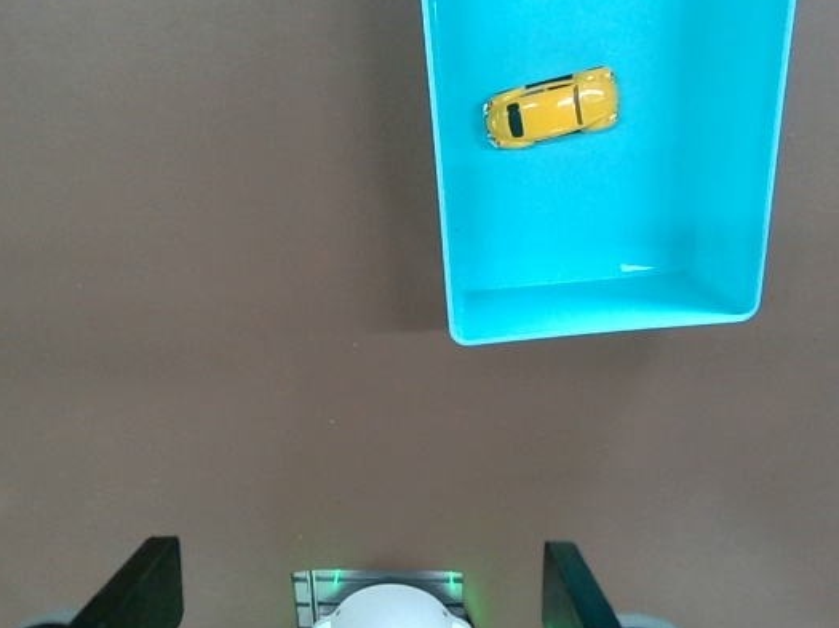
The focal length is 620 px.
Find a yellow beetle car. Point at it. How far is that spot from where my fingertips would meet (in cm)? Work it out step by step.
Where the fingertips would meet: at (367, 555), depth ≈ 16.4 cm
Yellow beetle car: at (576, 103), depth ≈ 48.3 cm
Forward = object depth - fingertip depth = 48.3 - 16.4 = 31.9 cm
Right of the fingertips ≈ 14.3 cm
Down from the fingertips ≈ -23.8 cm
Distance = sqrt(forward^2 + right^2 + down^2) = sqrt(31.9^2 + 14.3^2 + (-23.8)^2) = 42.3 cm
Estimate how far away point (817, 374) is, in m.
0.61
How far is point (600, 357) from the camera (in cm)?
60.4
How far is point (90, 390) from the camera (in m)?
0.63
